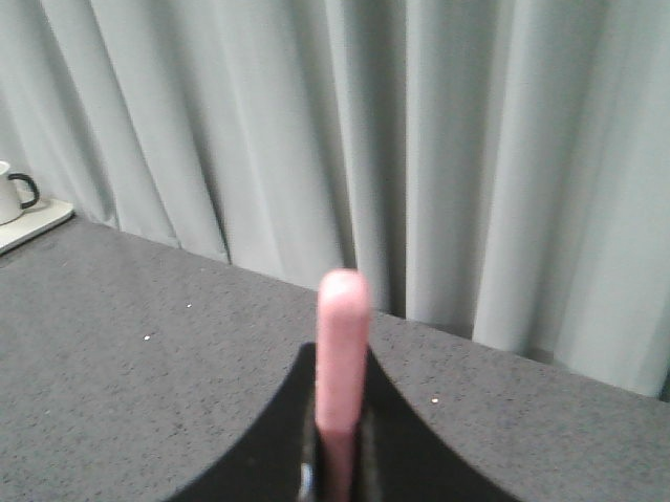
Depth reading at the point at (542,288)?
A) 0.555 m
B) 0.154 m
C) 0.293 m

A

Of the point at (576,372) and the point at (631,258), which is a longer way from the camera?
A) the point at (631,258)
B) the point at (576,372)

B

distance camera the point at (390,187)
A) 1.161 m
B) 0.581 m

B

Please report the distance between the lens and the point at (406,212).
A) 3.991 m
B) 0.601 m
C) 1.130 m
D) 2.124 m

B

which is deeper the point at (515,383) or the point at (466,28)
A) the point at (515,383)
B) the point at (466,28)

A

